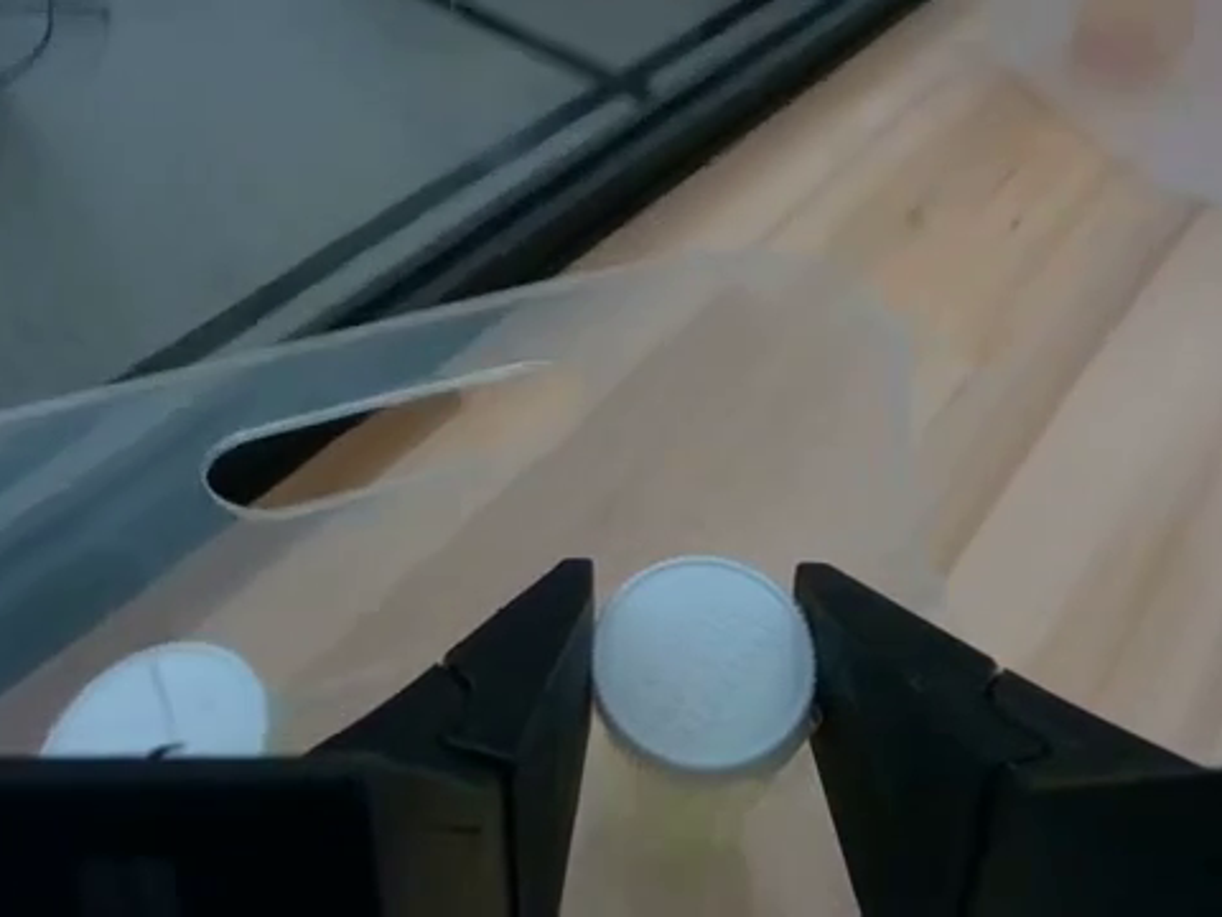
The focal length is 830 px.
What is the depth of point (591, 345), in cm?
22.3
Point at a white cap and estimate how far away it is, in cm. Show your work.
Location: (706, 653)
Opposite edges: (703, 559), (703, 773)
Span in the image = 773 - 559 = 214 px
Physical span ≈ 2.5 cm
Distance = focal length * physical span / span in the image = 830 * 2.5 / 214 = 9.7 cm
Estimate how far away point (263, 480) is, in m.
0.195
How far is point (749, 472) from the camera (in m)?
0.198
